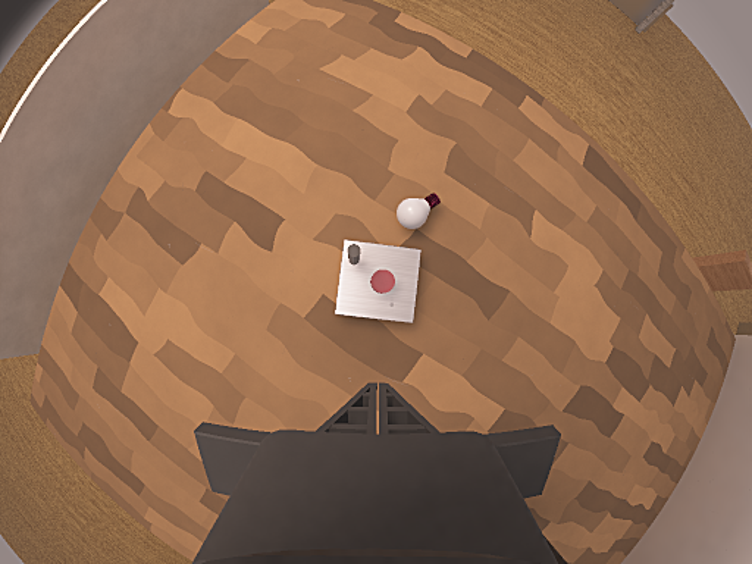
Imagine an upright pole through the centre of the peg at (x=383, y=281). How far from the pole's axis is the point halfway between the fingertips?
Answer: 6 cm
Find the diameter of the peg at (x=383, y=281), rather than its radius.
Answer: 2 cm
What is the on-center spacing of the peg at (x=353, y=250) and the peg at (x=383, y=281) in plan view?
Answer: 3 cm
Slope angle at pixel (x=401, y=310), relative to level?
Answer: 1°
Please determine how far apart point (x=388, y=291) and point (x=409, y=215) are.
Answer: 8 cm
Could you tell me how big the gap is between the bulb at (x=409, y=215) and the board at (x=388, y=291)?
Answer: 2 cm
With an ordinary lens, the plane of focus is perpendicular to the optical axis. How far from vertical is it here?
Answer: 85°
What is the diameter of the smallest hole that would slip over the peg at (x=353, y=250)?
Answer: 1 cm
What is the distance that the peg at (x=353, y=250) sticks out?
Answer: 6 cm
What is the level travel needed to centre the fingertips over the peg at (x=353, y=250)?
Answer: 7 cm
